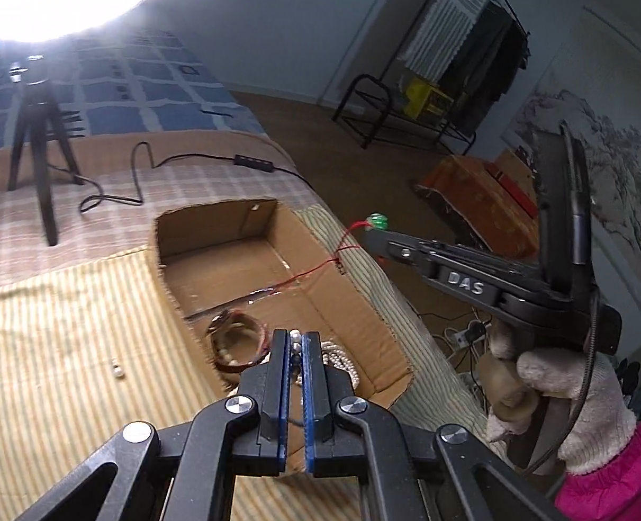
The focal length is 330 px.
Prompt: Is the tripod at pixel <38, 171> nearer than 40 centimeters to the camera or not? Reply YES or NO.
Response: YES

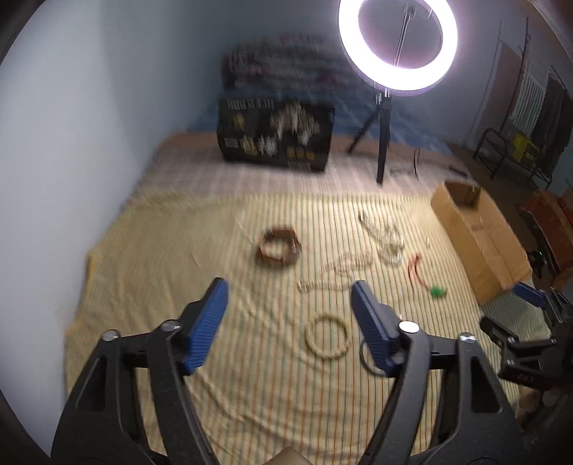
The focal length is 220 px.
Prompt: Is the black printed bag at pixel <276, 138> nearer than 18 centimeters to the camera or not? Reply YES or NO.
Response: NO

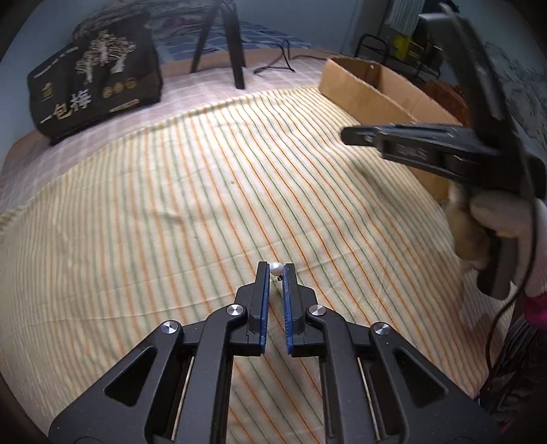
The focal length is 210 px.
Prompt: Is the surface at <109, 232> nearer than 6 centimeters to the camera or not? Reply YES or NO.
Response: NO

